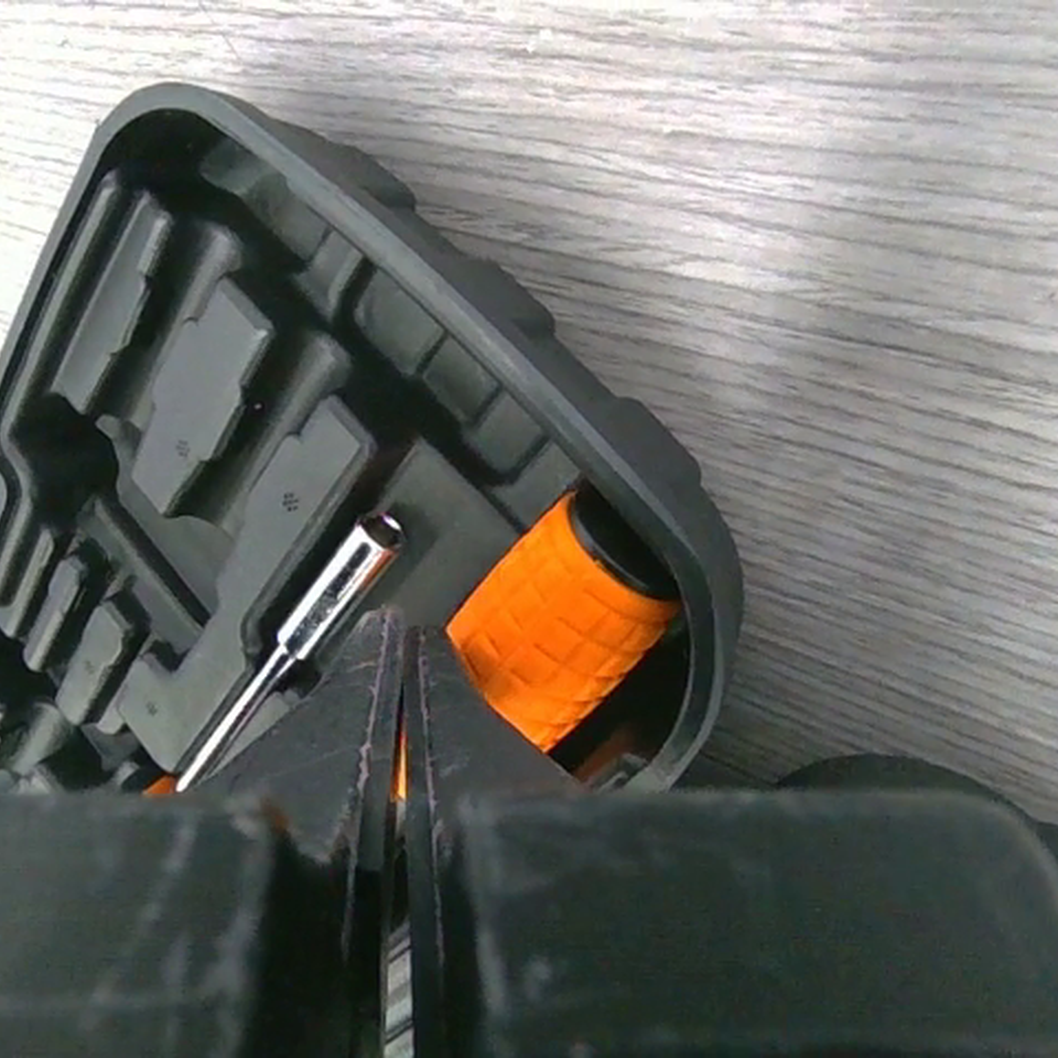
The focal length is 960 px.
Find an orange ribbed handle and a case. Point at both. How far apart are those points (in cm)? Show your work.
Orange ribbed handle: at (556, 629), depth: about 13.0 cm
Case: at (283, 373), depth: about 16.9 cm
Offset across the image: about 6.0 cm
Depth offset = 16.9 - 13.0 = 3.9 cm
Distance = sqrt(offset across the image^2 + depth offset^2) = sqrt(6.0^2 + 3.9^2) = 7.2 cm
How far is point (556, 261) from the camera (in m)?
0.16
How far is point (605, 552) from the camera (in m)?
0.13
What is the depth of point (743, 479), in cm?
14.9
